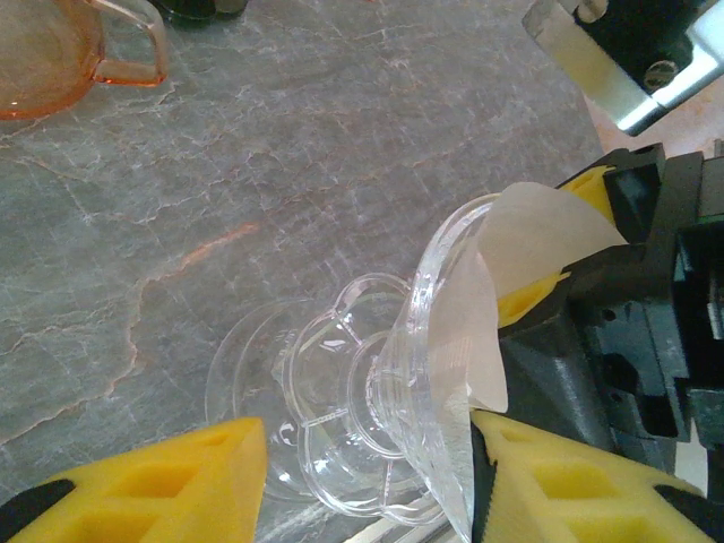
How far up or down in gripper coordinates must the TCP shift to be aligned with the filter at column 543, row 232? up: 25 millimetres
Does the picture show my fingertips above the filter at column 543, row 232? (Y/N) N
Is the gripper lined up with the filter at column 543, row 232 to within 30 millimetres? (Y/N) N
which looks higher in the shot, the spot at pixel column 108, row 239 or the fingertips the spot at pixel column 108, row 239
